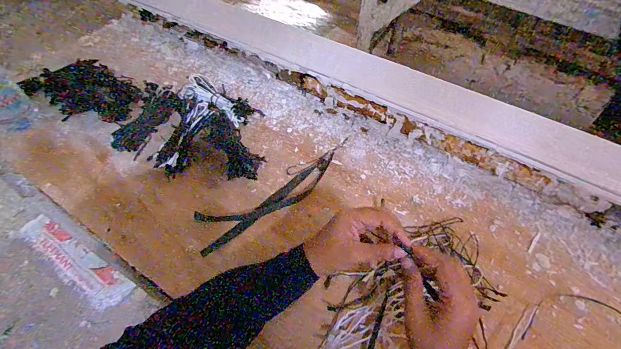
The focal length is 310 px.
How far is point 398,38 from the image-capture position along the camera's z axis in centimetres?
186.8

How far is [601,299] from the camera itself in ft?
1.409

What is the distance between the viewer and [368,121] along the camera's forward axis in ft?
1.972

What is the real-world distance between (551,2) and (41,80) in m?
1.413

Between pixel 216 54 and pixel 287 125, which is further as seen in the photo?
pixel 216 54

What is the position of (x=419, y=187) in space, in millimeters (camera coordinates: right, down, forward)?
(185, 21, 527)

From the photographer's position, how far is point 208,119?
533 millimetres

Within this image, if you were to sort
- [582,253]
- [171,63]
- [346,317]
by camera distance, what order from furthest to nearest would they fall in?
[171,63], [582,253], [346,317]

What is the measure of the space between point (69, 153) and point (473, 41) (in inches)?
84.50

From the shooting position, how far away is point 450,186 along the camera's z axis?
0.529 meters

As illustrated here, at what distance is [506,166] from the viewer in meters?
0.519

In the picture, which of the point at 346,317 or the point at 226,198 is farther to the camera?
the point at 226,198

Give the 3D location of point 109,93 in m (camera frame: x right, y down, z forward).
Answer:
(-0.378, -0.152, 0.585)

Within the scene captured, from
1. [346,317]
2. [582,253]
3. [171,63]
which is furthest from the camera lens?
[171,63]

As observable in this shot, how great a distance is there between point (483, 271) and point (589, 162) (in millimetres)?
232

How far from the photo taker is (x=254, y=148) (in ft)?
1.790

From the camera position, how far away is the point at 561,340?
395 mm

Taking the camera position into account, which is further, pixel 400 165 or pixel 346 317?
pixel 400 165

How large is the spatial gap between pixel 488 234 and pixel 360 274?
0.217 m

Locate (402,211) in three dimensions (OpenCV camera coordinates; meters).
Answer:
(0.146, 0.059, 0.495)

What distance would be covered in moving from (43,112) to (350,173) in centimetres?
55.1

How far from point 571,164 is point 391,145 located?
0.888 feet

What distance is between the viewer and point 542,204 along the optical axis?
0.509 meters
